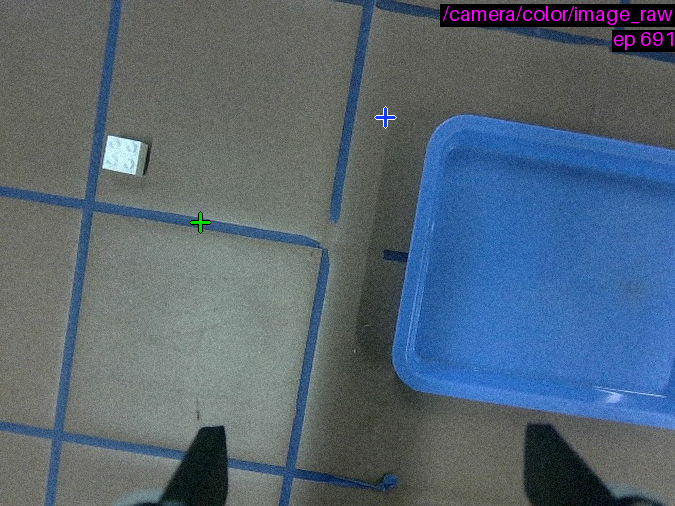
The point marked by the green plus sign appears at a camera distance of 489 mm.
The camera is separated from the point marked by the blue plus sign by 482 mm.
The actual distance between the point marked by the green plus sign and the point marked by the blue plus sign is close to 212 mm.
